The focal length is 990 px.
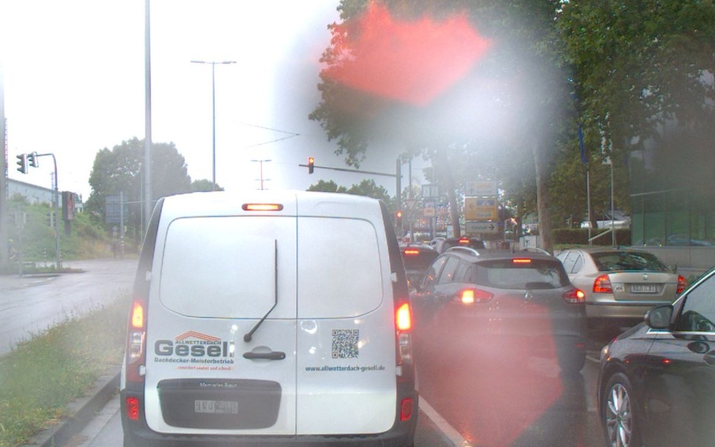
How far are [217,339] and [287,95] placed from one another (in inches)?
53.2

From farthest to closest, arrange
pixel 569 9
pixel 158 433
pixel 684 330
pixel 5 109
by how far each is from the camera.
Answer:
pixel 5 109
pixel 569 9
pixel 684 330
pixel 158 433

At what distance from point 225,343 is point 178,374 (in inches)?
12.0

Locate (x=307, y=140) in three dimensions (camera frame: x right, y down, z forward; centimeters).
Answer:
(-28, -44, 551)

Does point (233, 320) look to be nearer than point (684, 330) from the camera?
Yes

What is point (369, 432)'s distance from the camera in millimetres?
5476

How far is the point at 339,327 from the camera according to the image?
18.0ft

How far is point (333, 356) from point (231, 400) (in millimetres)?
605

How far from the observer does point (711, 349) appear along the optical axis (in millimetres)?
5801

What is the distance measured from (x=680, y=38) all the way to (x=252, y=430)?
1488cm

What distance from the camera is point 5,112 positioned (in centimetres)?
5126

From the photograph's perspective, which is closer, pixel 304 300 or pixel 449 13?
pixel 304 300

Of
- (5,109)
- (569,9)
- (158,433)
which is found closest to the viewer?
(158,433)

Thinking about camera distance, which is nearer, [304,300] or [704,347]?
[304,300]

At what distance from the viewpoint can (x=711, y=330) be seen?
6.07 metres

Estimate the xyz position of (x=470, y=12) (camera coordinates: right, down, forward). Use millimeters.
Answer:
(1963, -3526, 17563)

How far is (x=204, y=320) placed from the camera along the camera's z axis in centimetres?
541

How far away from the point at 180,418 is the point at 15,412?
2596mm

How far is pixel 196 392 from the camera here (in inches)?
213

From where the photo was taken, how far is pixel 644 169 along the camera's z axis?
1954 inches

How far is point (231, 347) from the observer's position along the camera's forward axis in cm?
539

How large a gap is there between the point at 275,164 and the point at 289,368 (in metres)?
1.08

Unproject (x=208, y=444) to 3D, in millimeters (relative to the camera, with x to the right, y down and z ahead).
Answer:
(-812, 1153, 5339)
